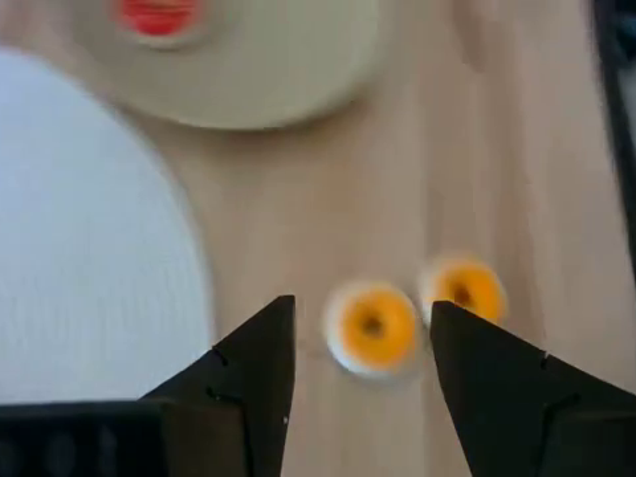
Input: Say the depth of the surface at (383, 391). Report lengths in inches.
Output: 8.8 inches
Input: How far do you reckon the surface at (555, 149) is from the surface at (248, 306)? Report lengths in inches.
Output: 9.2 inches
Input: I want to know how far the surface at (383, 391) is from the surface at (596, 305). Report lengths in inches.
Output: 5.8 inches
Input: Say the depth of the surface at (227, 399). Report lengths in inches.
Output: 2.4 inches
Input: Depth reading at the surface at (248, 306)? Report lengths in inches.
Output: 8.9 inches
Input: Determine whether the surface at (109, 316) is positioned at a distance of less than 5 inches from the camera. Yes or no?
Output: No
